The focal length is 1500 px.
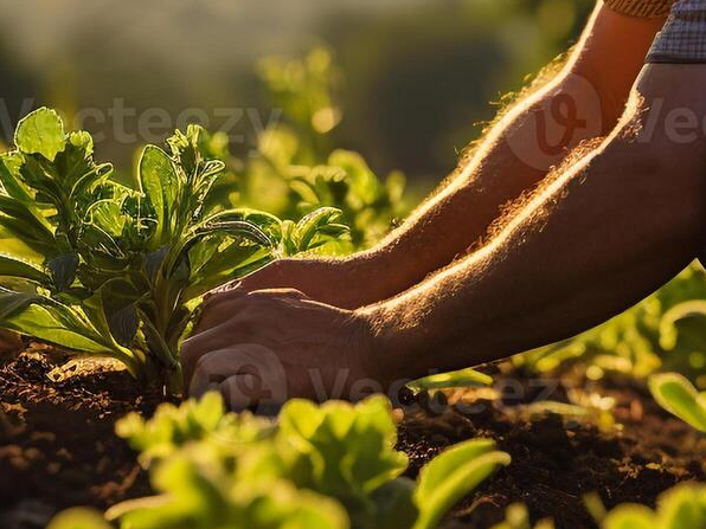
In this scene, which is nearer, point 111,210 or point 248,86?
point 111,210

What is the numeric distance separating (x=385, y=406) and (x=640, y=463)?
114cm

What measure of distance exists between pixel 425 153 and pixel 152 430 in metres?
29.7

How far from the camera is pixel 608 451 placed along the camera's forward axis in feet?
9.87

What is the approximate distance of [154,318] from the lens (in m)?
2.67

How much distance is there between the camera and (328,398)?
2.46m

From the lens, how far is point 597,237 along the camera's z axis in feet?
7.53

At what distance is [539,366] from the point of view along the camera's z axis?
369 centimetres

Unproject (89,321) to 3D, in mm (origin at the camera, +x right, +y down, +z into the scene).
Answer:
(-453, 96, 2654)

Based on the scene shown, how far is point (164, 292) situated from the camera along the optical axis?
2615 millimetres

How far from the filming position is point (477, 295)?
2.34 meters

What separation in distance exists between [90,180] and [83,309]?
0.23m

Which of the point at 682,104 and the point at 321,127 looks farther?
the point at 321,127

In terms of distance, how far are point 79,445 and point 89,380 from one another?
479 millimetres

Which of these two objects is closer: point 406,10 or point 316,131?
point 316,131

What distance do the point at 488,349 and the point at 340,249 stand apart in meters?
1.04

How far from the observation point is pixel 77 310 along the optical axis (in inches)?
105

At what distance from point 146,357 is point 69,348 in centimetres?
34

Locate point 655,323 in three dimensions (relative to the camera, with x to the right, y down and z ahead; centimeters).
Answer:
(76, 15, 375)

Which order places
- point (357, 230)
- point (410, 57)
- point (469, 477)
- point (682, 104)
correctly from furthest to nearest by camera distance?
1. point (410, 57)
2. point (357, 230)
3. point (682, 104)
4. point (469, 477)

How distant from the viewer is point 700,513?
1632 mm

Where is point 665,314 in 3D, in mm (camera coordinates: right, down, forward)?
(796, 128, 3799)

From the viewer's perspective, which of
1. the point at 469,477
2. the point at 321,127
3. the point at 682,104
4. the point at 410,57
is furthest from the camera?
the point at 410,57
